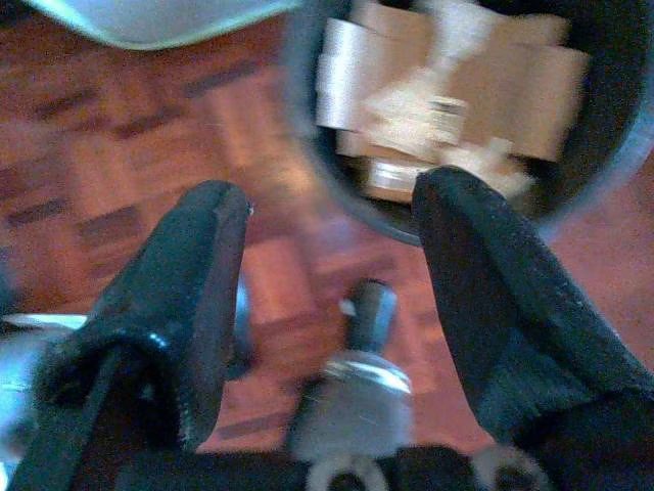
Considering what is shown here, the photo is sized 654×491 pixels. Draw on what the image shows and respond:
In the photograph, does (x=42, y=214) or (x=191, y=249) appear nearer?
(x=191, y=249)

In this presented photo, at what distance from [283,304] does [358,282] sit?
0.405 ft

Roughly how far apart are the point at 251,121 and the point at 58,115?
15.74 inches

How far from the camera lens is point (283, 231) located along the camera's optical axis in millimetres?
635

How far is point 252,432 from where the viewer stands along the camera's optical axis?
0.670 m

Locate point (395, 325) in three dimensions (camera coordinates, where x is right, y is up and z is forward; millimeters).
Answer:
(110, -127, 614)

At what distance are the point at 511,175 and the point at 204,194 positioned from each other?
363 mm

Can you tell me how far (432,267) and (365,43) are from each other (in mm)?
394

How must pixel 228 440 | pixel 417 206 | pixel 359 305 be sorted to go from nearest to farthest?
pixel 417 206 < pixel 359 305 < pixel 228 440

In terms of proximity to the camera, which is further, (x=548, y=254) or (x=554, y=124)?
(x=554, y=124)

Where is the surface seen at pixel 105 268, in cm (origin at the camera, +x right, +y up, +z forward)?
(-38.2, -5.0, 72.8)

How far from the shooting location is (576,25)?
0.331 metres

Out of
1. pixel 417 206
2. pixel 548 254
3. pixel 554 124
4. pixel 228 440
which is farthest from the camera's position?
pixel 228 440

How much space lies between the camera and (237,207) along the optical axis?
85 mm

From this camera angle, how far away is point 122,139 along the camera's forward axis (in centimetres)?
69.9

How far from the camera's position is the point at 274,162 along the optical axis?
627mm

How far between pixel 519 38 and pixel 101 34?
1.653 feet

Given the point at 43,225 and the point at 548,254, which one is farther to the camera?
the point at 43,225

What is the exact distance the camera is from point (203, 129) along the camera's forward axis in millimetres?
646

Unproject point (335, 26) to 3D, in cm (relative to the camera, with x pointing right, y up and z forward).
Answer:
(1.3, 21.2, 40.6)

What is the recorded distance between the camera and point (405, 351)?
2.010 ft

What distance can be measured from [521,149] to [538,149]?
0.52 inches

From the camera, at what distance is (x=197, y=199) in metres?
0.077
